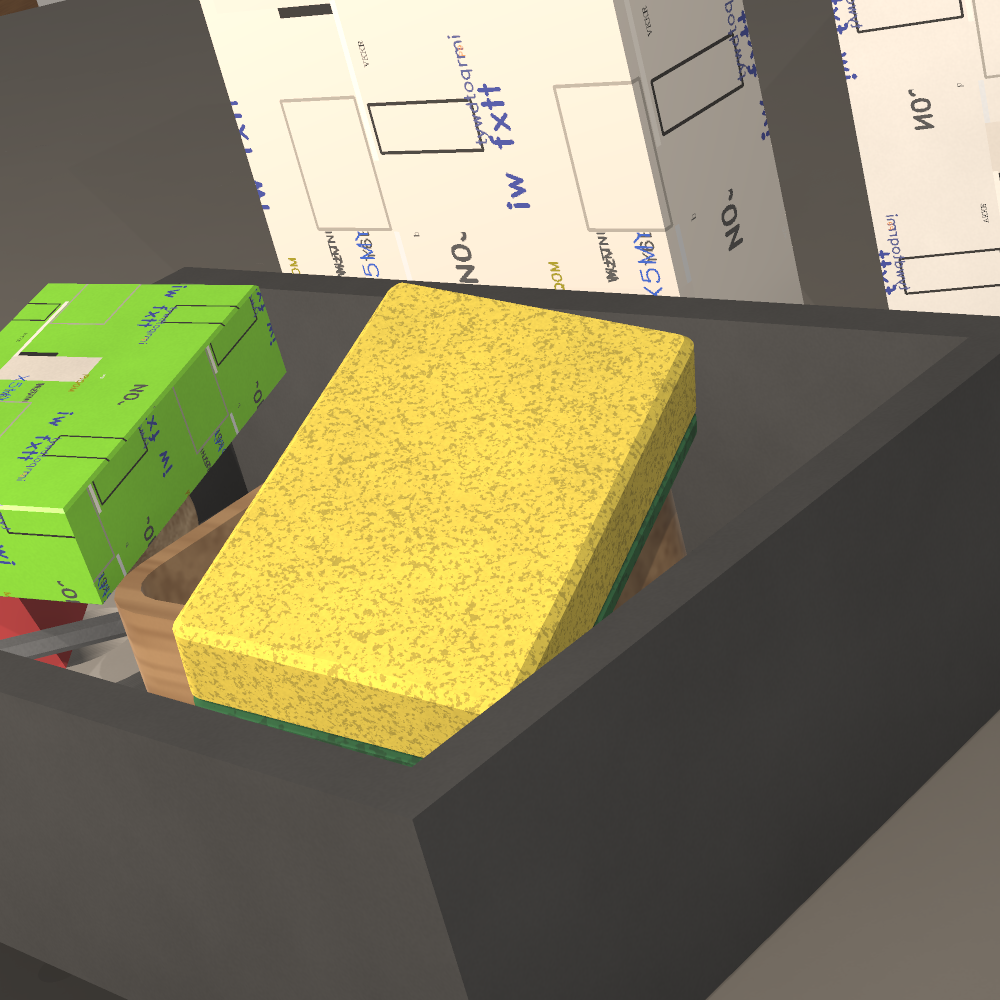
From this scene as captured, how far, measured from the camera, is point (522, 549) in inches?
16.86

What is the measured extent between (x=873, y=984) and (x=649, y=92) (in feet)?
0.945

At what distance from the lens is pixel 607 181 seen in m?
0.620

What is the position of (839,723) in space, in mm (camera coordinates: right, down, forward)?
(67, 44, 430)

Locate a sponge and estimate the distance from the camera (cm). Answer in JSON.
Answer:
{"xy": [441, 521], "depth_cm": 43.6}

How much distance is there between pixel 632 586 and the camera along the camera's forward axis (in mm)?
499

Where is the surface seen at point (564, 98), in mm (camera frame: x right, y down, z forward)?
(18, -114, 616)

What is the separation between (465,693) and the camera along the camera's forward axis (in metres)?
0.404

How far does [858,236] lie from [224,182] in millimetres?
411

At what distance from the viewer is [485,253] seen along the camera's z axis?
66.4 centimetres

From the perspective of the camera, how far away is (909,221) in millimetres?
592

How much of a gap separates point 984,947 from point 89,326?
11.37 inches

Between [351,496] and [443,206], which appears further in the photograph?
[443,206]

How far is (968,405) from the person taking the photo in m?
0.451

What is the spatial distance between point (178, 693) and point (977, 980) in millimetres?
200

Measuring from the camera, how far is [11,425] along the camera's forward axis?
536 millimetres

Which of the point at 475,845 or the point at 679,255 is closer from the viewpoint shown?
the point at 475,845

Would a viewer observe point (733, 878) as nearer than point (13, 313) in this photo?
Yes
